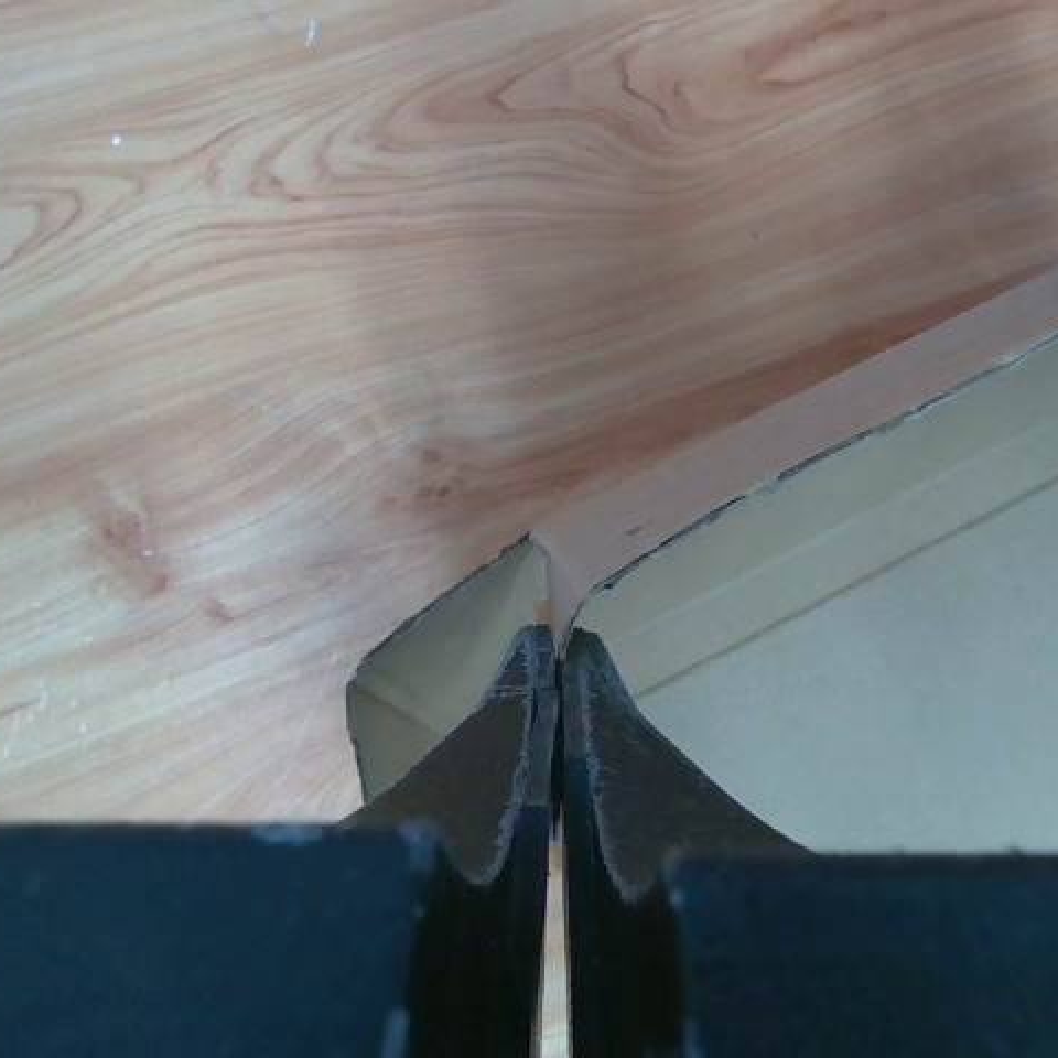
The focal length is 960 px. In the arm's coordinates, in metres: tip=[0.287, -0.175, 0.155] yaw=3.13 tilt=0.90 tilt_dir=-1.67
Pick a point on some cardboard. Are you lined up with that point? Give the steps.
Cardboard: pixel (911, 600)
Going straight down, the gripper lands at: (507, 596)
Gap right in the picture: about 0.128 m
Gap up in the picture: about 0.000 m
Picture right, in the arm's axes = (cos(yaw), sin(yaw)) = (cos(3.13), sin(3.13)) = (-1.000, 0.012)
Picture up, in the arm's axes = (-sin(yaw), cos(yaw)) = (-0.012, -1.000)
Move = gap right * picture right + gap up * picture up = 0.128 * (-1.000, 0.012) + 0.000 * (-0.012, -1.000) = (-0.128, 0.002) m
Target = tip + move = (0.287, -0.175) + (-0.128, 0.002) = (0.159, -0.173) m
Length of the move = sqrt((-0.128)^2 + 0.002^2) = 0.128 m
Lined up (within 0.02 m)? 0.128 >= 0.02, so no
